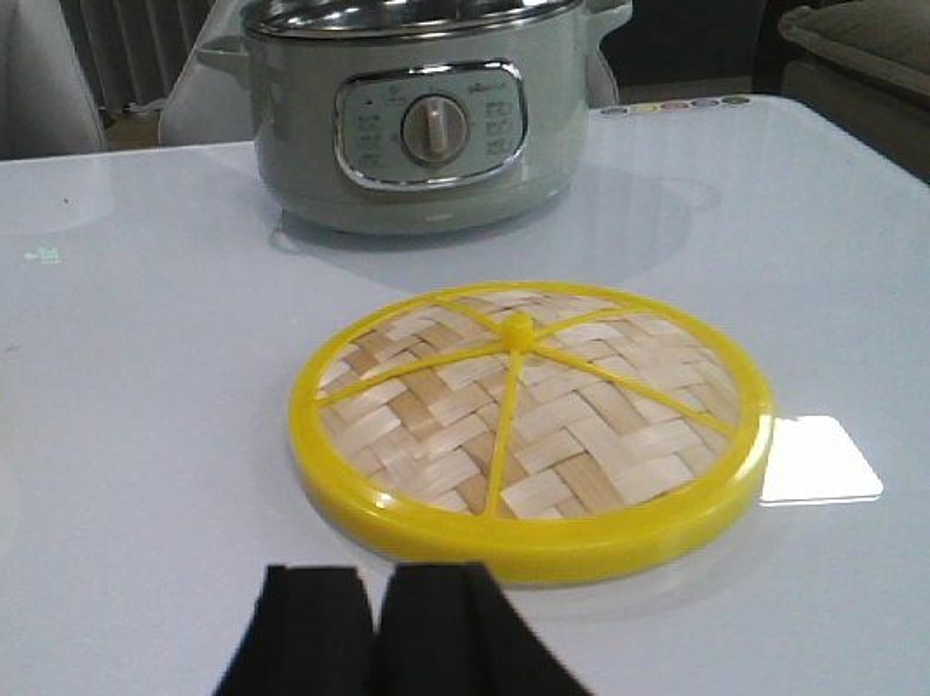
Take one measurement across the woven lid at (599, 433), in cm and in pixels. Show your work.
Real size ≈ 20.4 cm
Opposite edges: (291, 433), (770, 433)
Apparent size = 770 - 291 = 479 px
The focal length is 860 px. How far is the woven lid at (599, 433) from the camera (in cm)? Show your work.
Distance = focal length · real size / apparent size = 860 · 20.4 / 479 = 36.6 cm
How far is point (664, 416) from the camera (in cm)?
35.8
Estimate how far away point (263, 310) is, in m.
0.536
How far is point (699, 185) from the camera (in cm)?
64.6
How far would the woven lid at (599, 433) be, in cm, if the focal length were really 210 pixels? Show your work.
Distance = focal length · real size / apparent size = 210 · 20.4 / 479 = 8.9 cm
